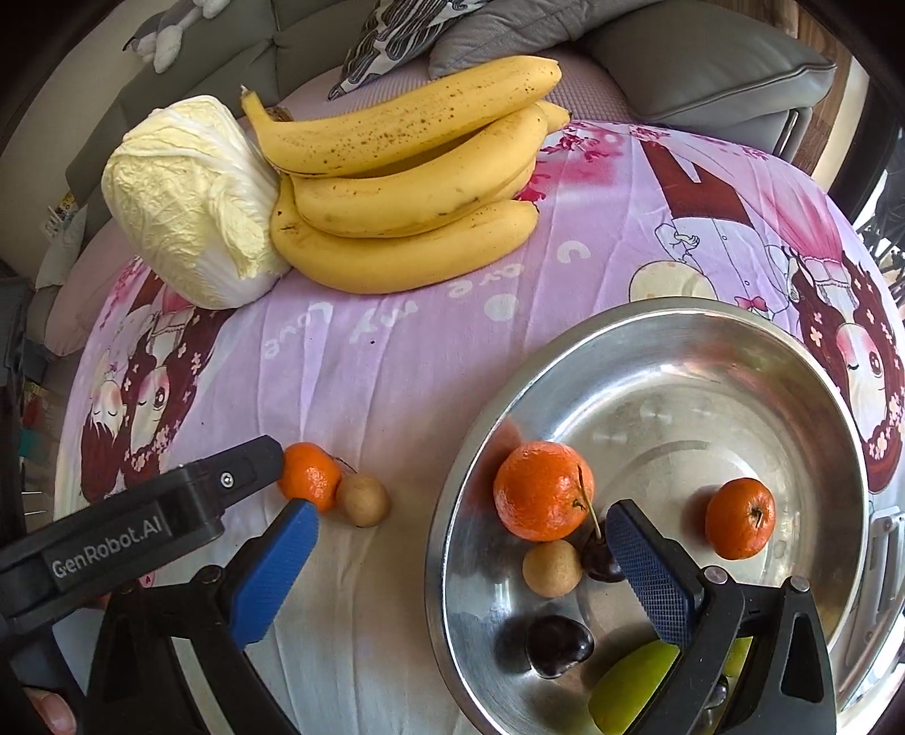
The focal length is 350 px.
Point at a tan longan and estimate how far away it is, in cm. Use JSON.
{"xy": [361, 500], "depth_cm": 14.8}
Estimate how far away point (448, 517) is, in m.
0.127
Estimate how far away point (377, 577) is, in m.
0.152
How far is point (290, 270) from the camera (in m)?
0.232
